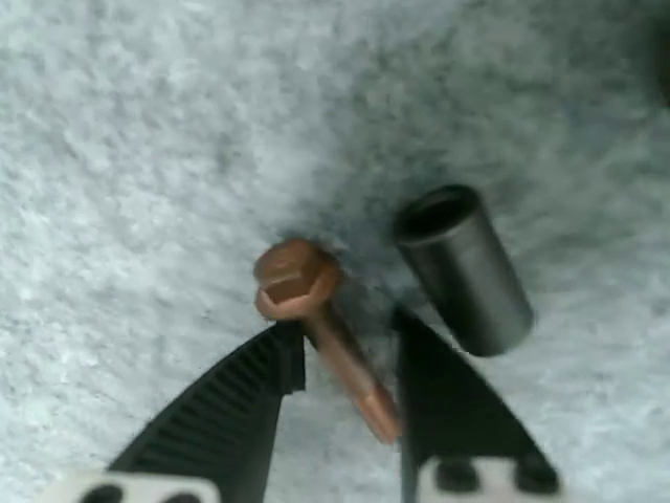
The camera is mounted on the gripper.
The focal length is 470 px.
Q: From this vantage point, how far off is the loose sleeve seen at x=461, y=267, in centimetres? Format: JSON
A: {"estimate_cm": 9.0}
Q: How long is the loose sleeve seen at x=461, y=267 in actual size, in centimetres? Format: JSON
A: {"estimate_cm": 3.7}
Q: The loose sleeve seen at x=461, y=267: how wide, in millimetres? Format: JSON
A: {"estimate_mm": 17}
